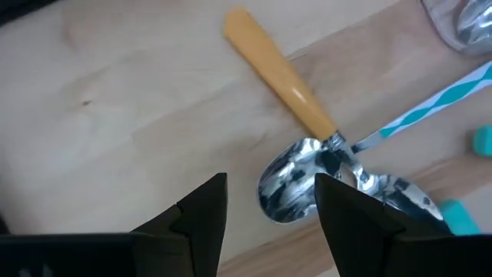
To switch this shot from landscape to portrait, suppose you rotate it a quarter turn to the left, counterclockwise. Would the teal handle at [477, 80] then sit above or below the orange handle at [247, 35]?
Answer: Above
If you cropped inward from the right edge of this photo, which would be cut off first, the orange handle at [247, 35] or the teal handle at [477, 80]?
Answer: The teal handle
If this picture were rotated 90 degrees clockwise, which of the orange handle at [247, 35] or the teal handle at [477, 80] would be further left?
Answer: The teal handle
